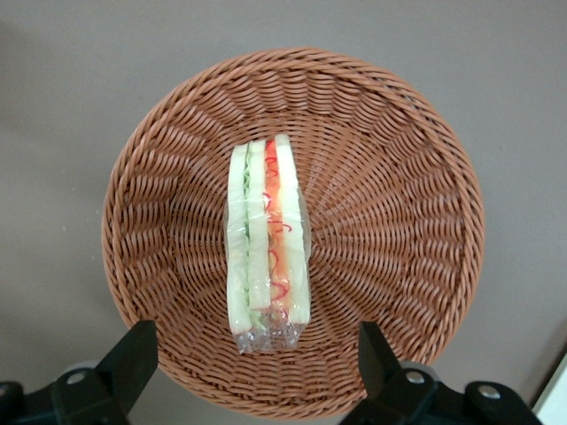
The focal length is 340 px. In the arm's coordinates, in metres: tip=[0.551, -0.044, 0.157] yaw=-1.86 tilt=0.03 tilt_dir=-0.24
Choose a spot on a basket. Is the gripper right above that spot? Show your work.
Basket: at (390, 266)
Going straight down, the gripper lands at: (263, 304)
Error right in the picture ~ 0.104 m
Error up in the picture ~ -0.011 m (measured in the arm's xy plane; from this camera angle, the point appears above the landing spot)
Picture right, in the arm's axes = (cos(yaw), sin(yaw)) = (cos(-1.86), sin(-1.86)) = (-0.285, -0.958)
Picture up, in the arm's axes = (-sin(yaw), cos(yaw)) = (0.958, -0.285)
Move = error right * picture right + error up * picture up = 0.104 * (-0.285, -0.958) + (-0.011) * (0.958, -0.285) = (-0.040, -0.096) m
Target = tip + move = (0.551, -0.044) + (-0.040, -0.096) = (0.511, -0.140) m
Length of the move = sqrt((-0.040)**2 + (-0.096)**2) = 0.104 m
Lined up (within 0.02 m)? 0.104 >= 0.02, so no
